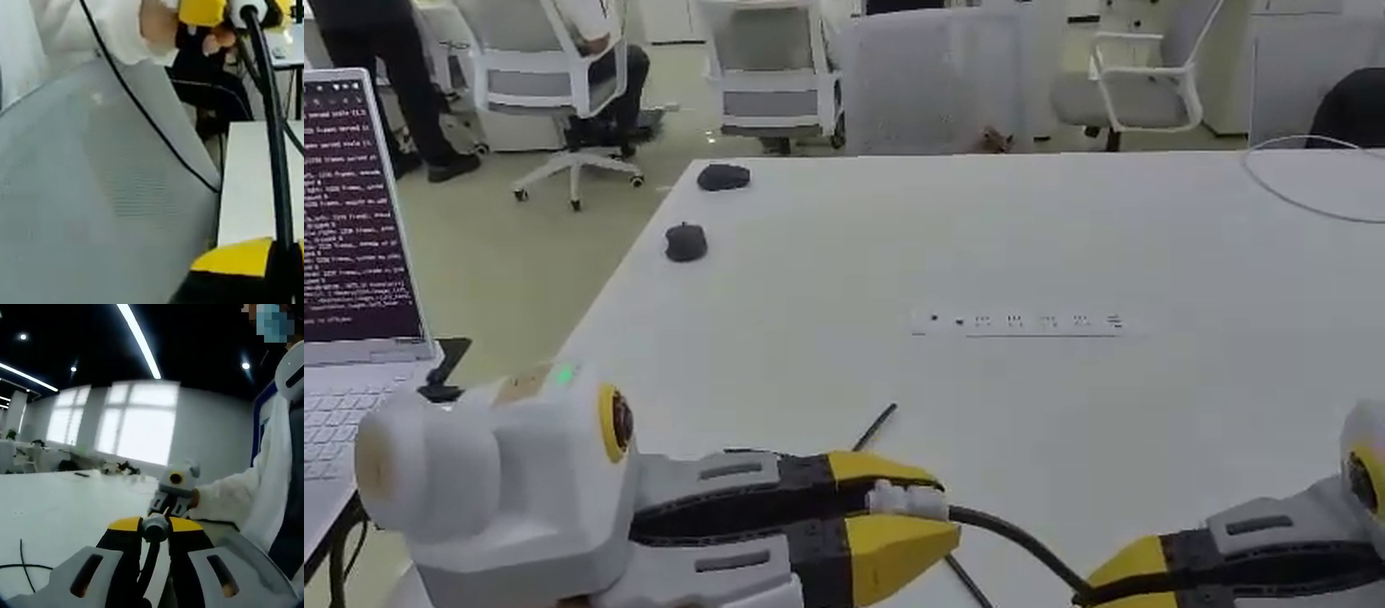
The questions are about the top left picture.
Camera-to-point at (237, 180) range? 49.6cm
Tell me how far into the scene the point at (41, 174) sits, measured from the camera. 26.9cm
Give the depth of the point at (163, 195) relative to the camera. 39.3cm
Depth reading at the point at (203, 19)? 16.0cm
